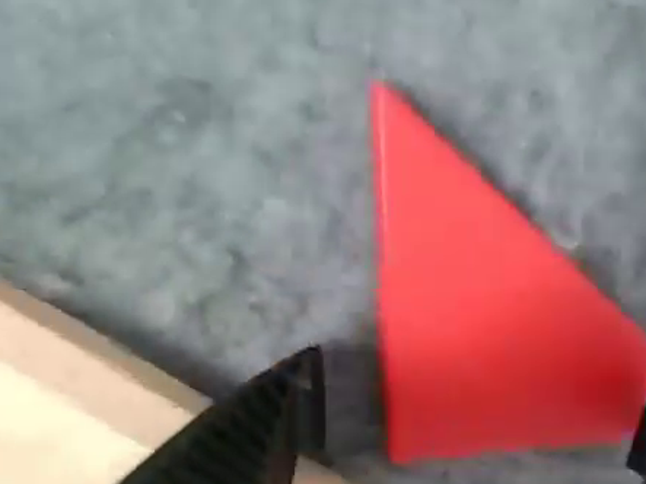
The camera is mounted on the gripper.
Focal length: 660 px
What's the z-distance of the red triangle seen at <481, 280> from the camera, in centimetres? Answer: 11.9 centimetres.
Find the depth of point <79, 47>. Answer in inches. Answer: 4.4 inches.
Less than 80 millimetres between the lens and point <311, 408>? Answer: No.
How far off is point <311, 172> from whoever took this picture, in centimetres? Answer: 11.8 centimetres.
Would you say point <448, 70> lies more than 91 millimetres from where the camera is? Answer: Yes.
